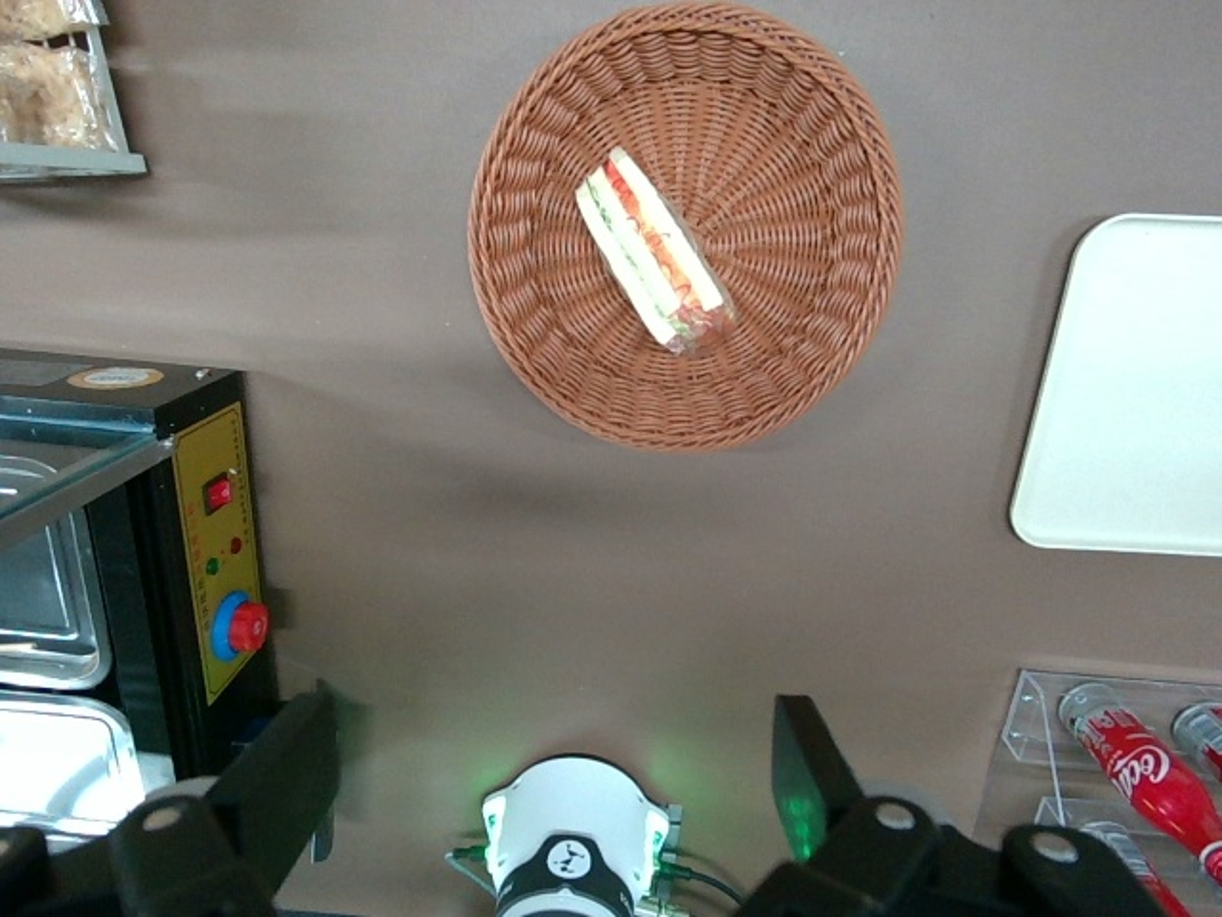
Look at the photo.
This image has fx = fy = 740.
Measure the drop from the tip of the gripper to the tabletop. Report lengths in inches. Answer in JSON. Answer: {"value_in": 17.6}
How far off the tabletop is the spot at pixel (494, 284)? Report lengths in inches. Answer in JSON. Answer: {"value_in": 2.0}
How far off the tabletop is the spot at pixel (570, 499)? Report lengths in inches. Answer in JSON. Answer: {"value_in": 0.0}
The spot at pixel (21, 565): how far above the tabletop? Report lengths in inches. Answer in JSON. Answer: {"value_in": 5.0}
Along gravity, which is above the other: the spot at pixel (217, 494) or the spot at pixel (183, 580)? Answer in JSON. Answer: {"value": "spot at pixel (183, 580)"}
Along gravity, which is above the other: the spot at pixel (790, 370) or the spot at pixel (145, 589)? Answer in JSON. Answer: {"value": "spot at pixel (145, 589)"}
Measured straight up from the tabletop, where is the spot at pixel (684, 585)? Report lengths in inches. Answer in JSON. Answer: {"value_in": 0.0}
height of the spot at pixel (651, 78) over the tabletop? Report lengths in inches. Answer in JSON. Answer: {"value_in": 0.7}
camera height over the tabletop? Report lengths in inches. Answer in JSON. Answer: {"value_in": 22.9}
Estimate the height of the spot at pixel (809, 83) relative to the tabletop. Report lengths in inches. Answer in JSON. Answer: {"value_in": 2.0}
